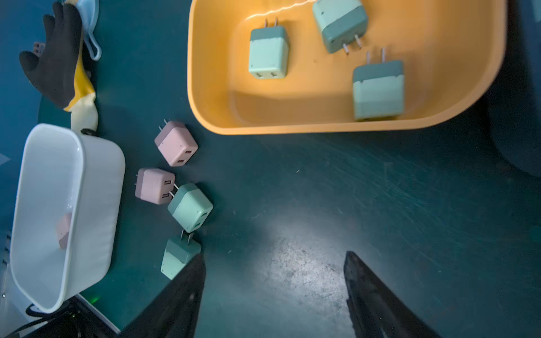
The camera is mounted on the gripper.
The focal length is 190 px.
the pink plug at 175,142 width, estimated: 1.8 inches.
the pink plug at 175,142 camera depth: 9.9 inches.
